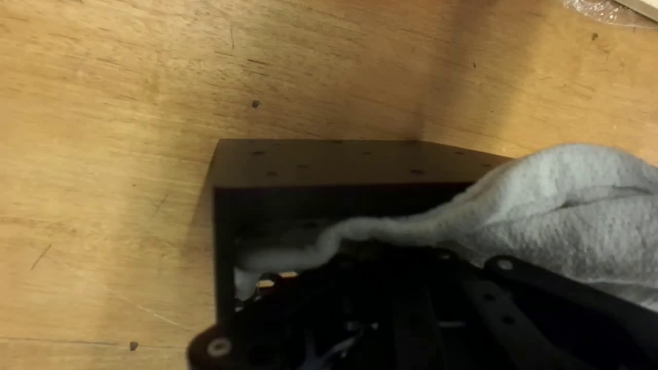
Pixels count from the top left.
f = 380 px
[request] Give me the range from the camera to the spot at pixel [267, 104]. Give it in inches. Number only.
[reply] 8.9
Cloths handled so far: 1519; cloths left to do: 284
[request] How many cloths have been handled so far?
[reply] 1519 cloths
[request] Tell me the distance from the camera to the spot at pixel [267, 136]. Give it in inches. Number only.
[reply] 9.1
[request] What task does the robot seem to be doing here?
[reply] Moving cloth at a dark box
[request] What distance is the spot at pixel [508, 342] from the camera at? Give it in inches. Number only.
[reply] 3.0
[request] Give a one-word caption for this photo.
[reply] Towel
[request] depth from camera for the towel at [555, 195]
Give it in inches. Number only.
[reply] 4.9
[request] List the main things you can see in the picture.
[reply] Wooden surface, dark box, pale grey cloth, black gripper
